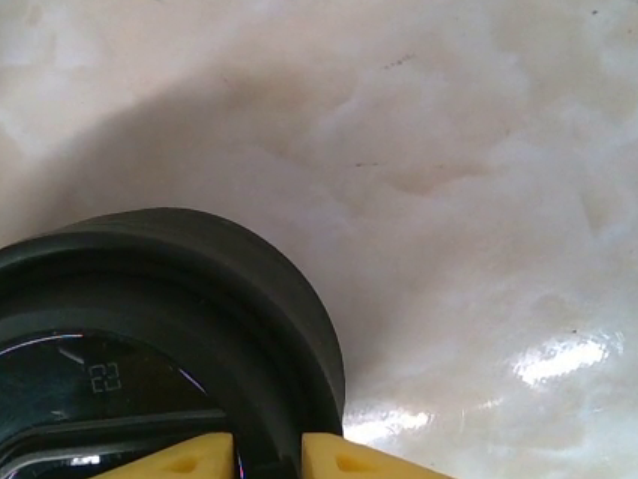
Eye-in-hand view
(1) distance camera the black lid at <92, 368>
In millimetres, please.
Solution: 90 mm.
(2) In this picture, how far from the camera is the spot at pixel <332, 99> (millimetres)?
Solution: 140 mm.
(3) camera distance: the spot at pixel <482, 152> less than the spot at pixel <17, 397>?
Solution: No.
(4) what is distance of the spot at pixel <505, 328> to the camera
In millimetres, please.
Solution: 141 mm.
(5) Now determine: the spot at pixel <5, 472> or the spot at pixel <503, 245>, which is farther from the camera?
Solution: The spot at pixel <503, 245>.
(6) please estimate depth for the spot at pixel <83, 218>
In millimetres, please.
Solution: 149 mm.
